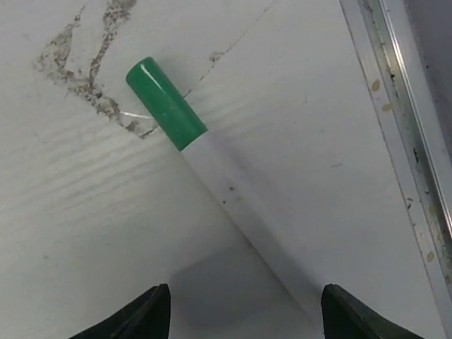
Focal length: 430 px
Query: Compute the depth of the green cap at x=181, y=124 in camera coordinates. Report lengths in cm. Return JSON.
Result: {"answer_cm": 14.5}
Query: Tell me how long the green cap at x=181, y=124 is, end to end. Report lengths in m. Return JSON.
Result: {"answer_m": 0.031}
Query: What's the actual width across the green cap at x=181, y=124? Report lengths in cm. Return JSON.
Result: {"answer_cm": 1.2}
